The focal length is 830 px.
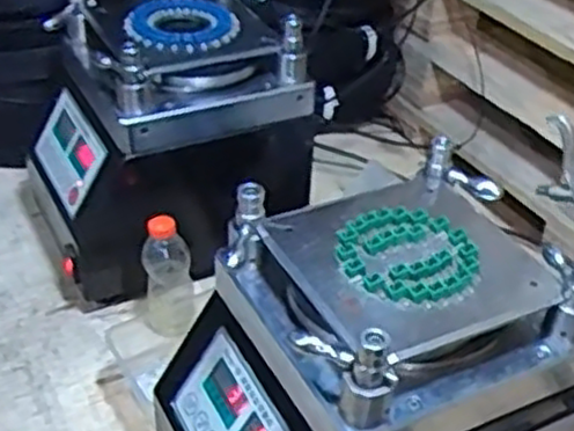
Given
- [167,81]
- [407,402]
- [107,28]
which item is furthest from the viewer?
[107,28]

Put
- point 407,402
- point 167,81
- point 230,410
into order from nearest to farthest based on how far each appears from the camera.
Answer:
point 407,402, point 230,410, point 167,81

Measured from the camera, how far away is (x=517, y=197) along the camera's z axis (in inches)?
48.46

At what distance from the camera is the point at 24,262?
101.3 cm

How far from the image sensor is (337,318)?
1.825 ft

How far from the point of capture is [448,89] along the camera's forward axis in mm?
1460

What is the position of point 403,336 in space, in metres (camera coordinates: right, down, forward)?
(0.076, 0.079, 0.530)

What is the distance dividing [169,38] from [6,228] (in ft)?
1.163

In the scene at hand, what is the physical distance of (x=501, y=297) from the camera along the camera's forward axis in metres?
0.569

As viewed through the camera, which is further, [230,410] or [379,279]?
[230,410]

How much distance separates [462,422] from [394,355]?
84 mm

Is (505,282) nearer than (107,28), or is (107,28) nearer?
(505,282)

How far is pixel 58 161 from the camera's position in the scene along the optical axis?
0.968 meters

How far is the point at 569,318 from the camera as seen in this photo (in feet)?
1.899

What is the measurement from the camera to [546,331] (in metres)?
0.588

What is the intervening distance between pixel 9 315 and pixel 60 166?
177 mm

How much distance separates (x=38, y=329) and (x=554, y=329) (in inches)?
22.67

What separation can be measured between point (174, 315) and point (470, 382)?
0.453 m

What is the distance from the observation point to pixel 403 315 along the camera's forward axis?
548 mm

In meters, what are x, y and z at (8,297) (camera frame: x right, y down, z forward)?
(-0.318, 0.095, 0.955)

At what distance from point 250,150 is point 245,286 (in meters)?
0.366

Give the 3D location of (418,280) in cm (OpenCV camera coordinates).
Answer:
(9.3, 4.6, 57.7)

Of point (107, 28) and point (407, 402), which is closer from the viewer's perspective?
point (407, 402)
